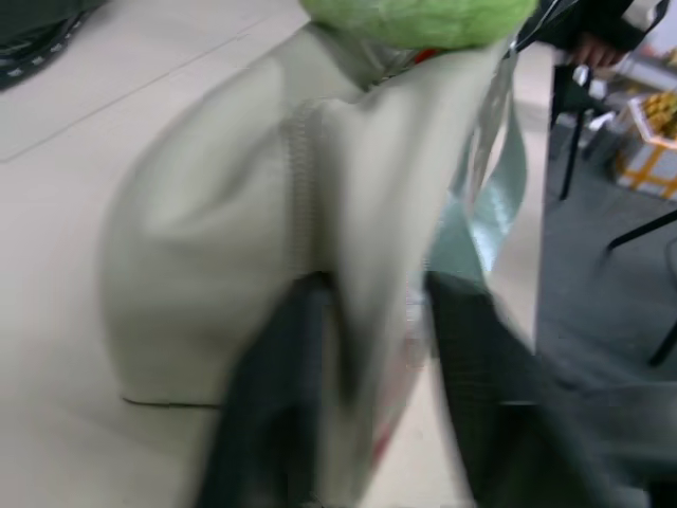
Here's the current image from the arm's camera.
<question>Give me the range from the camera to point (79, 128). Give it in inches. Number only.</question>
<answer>12.9</answer>
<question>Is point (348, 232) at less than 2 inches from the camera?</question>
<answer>no</answer>
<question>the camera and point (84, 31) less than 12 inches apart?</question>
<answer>no</answer>
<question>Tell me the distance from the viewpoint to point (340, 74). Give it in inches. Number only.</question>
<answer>5.4</answer>
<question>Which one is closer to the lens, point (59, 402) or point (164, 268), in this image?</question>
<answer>point (164, 268)</answer>
